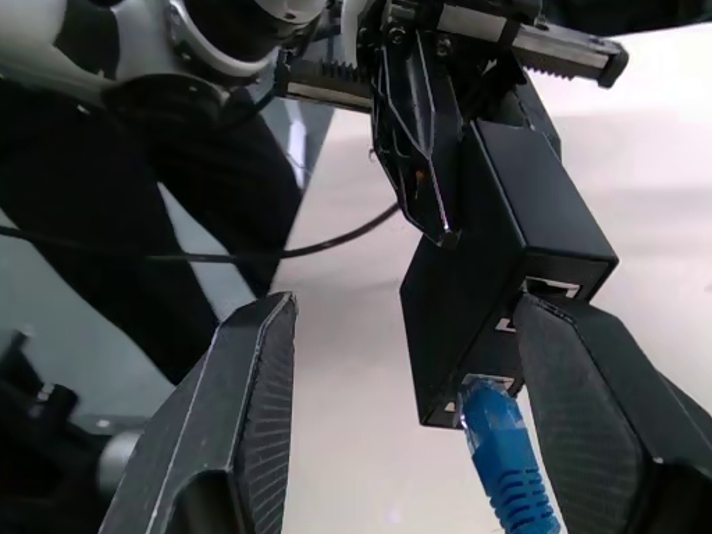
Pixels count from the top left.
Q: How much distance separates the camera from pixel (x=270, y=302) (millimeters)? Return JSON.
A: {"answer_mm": 89}
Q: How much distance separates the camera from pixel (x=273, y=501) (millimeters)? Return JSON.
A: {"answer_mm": 71}
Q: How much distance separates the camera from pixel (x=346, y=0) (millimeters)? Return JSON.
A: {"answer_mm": 183}
